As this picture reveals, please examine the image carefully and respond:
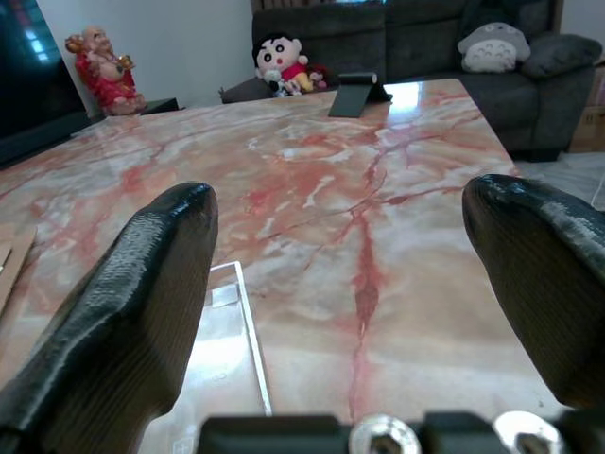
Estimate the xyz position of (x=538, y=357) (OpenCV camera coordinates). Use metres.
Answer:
(0.047, 0.026, 0.076)

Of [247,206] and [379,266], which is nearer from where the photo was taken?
[379,266]

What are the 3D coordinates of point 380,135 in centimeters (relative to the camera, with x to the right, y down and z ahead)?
(11.4, -12.3, 53.6)

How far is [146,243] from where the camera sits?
0.065 m

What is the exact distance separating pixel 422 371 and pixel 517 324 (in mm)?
137

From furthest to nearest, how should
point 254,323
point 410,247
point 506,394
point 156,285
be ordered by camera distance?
1. point 410,247
2. point 254,323
3. point 506,394
4. point 156,285

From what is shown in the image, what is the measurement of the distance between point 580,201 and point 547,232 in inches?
0.41

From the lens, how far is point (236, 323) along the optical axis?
0.846ft

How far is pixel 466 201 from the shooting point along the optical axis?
0.321 ft

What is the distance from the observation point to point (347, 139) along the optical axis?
21.36 inches

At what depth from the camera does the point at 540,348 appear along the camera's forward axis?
0.075 meters

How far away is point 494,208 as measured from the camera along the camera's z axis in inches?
3.25

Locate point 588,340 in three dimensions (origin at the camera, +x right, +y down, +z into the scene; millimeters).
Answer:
(47, 19, 62)

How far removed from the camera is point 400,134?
528 mm

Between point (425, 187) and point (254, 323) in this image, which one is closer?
point (254, 323)

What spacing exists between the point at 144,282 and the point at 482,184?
0.244 ft

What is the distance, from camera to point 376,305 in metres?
0.252

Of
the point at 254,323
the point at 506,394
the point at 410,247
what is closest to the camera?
the point at 506,394

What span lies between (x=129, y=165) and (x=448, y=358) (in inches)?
22.39

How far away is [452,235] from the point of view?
1.000 ft

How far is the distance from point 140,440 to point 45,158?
2.814 feet

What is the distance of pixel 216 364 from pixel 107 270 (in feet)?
0.617
